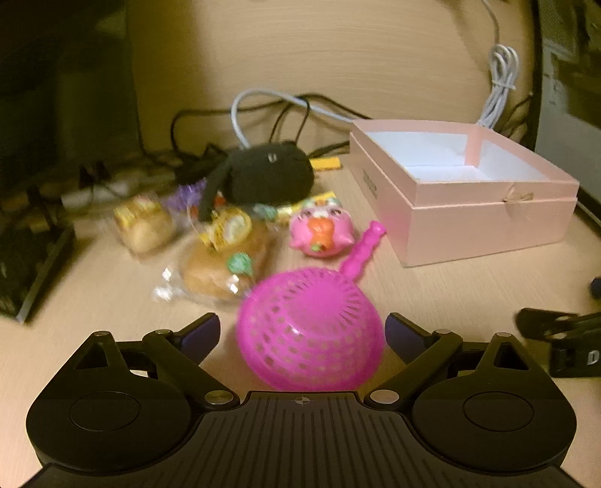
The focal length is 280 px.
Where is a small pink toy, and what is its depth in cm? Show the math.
Pixel: (322, 228)
Edges: (290, 232), (352, 225)
Size in pixels = sqrt((352 - 290)**2 + (232 - 225)**2) = 62 px
Actual size ~ 4.6 cm
Depth = focal length * actual size / size in pixels = 280 * 4.6 / 62 = 20.8 cm
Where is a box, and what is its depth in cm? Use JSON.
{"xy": [451, 190], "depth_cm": 16.6}
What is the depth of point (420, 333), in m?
0.10
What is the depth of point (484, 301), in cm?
16.3
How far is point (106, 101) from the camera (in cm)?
22.7
